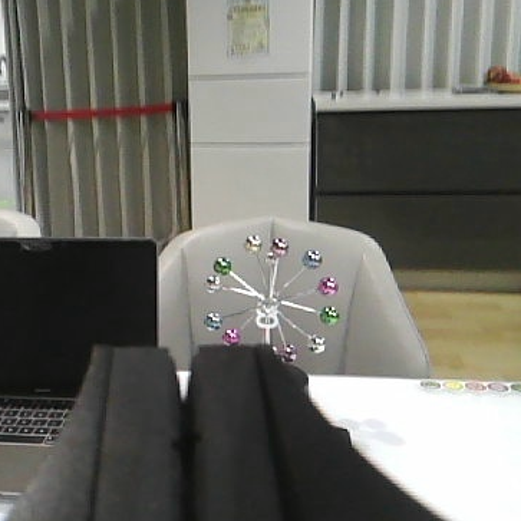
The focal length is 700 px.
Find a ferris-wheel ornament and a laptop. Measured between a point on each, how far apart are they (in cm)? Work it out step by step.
Ferris-wheel ornament: at (273, 304), depth ~ 86.2 cm
Laptop: at (25, 304), depth ~ 91.7 cm
Offset across the image ~ 31.4 cm
Depth offset = 91.7 - 86.2 = 5.5 cm
Straight-line distance = sqrt(offset across the image**2 + depth offset**2) = sqrt(31.4**2 + 5.5**2) = 31.9 cm
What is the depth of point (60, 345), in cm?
91.3
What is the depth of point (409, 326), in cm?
102.1
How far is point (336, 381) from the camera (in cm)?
95.1
